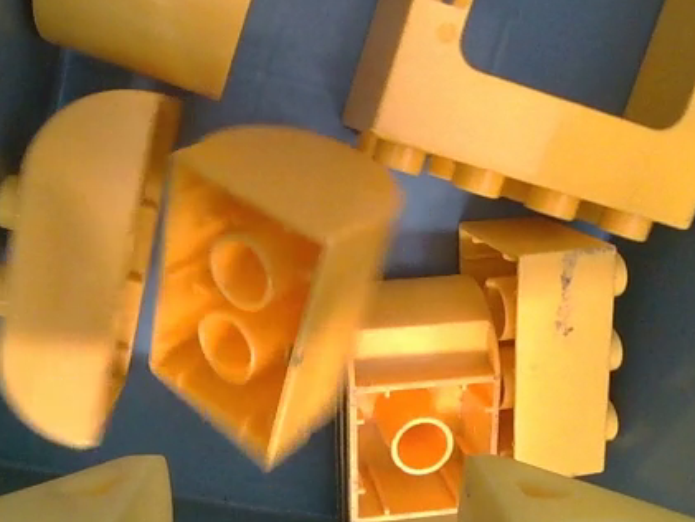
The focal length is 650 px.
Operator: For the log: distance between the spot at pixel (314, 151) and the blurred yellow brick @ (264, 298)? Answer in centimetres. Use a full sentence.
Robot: The distance separating the spot at pixel (314, 151) and the blurred yellow brick @ (264, 298) is roughly 3.2 centimetres.
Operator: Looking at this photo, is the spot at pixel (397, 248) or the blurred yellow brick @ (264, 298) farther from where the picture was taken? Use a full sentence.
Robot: Comparing the blurred yellow brick @ (264, 298) and the spot at pixel (397, 248), the more distant object is the spot at pixel (397, 248).
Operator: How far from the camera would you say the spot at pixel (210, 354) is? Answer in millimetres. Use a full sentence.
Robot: The spot at pixel (210, 354) lies at roughly 110 millimetres from the camera.
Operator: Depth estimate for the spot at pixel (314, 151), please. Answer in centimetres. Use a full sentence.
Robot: The spot at pixel (314, 151) sits 11.8 centimetres from the camera.
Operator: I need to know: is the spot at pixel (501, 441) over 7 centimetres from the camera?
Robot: yes
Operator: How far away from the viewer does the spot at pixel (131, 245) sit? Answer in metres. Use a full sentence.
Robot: The range from the camera to the spot at pixel (131, 245) is 0.105 metres.
